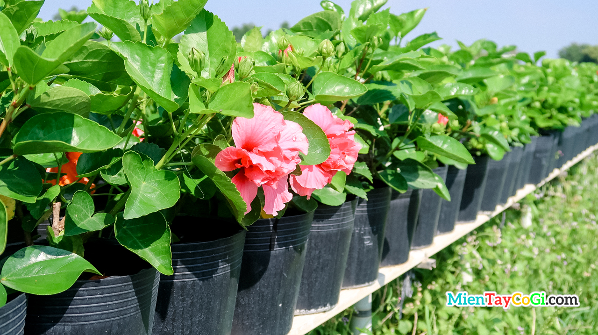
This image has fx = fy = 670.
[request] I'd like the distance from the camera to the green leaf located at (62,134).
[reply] 21.1 in
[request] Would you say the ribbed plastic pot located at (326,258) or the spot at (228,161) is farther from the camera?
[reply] the ribbed plastic pot located at (326,258)
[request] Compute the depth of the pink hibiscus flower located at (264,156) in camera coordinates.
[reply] 24.8 in
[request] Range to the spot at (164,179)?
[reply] 23.8 in
